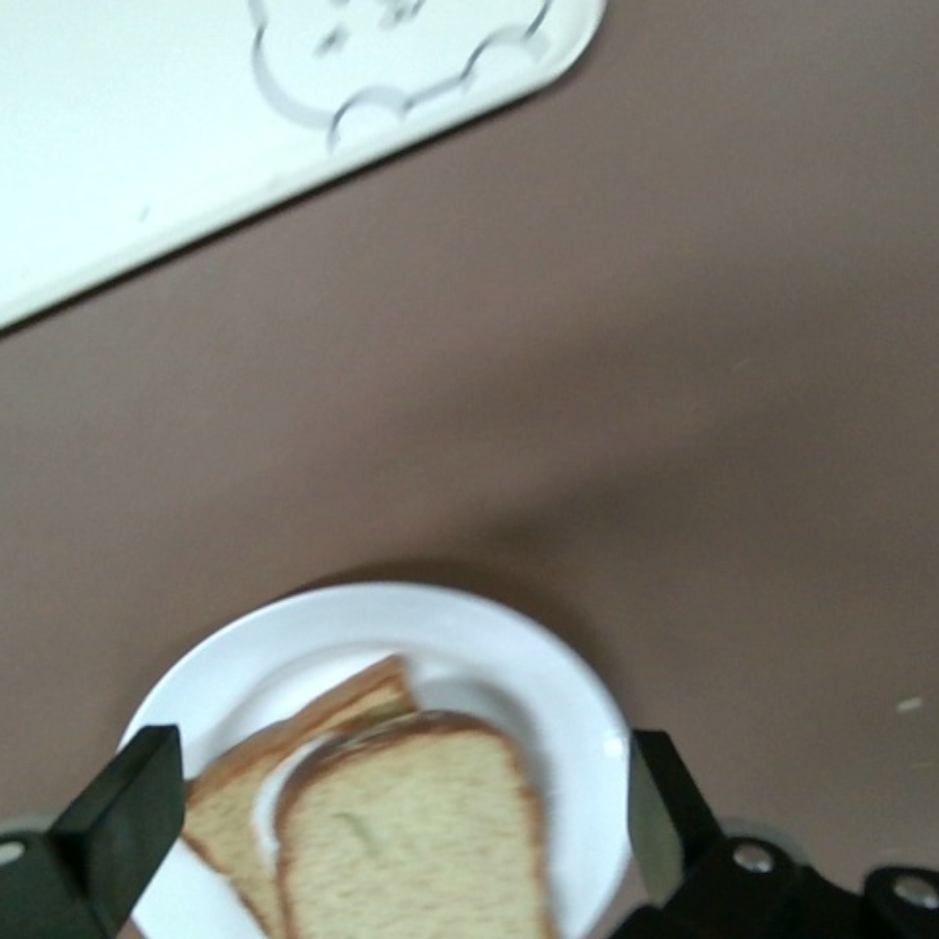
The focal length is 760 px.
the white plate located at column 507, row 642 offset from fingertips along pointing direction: 150 millimetres
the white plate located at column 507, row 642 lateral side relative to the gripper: right
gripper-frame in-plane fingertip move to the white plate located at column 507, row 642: right by 31 millimetres, down by 29 millimetres
